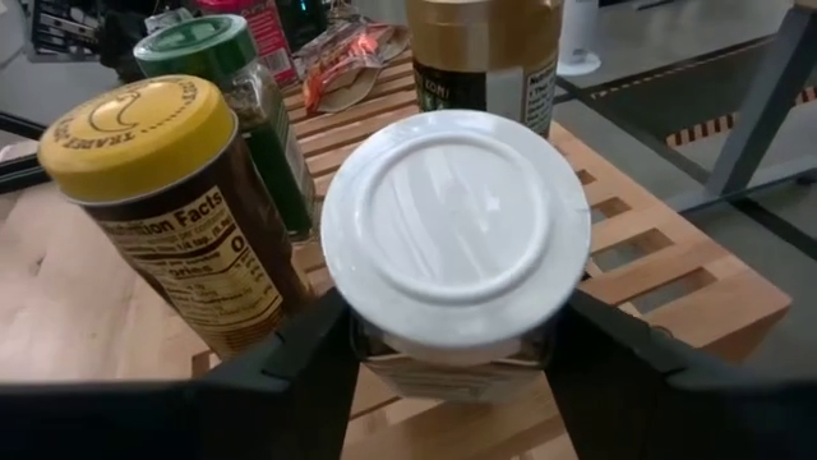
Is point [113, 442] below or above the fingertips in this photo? In the photo, point [113, 442] is below the fingertips.
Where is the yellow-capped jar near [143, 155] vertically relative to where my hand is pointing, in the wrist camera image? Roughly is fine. Moving 4 centimeters up aligns it.
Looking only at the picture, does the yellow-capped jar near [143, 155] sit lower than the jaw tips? No.
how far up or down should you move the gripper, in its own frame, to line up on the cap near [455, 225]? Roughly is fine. 3 centimeters up relative to the gripper axis.
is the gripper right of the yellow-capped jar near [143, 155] Yes
